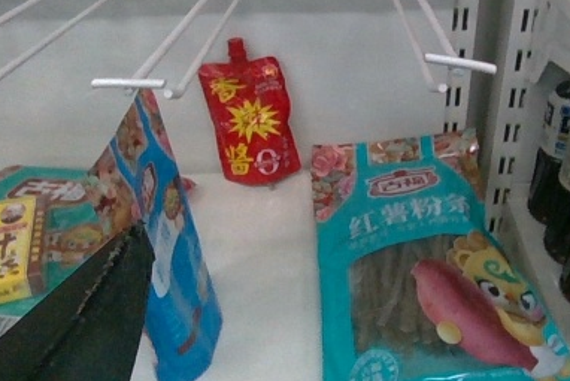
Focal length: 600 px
> I'm curious how long the colourful packet seen at (x=245, y=90) is.
roughly 175 mm
> Does the colourful packet seen at (x=245, y=90) measure less than 40 mm from side to side? Write 1 for yes and 0 for no.
0
> the depth at the colourful packet seen at (x=245, y=90)?
roughly 683 mm
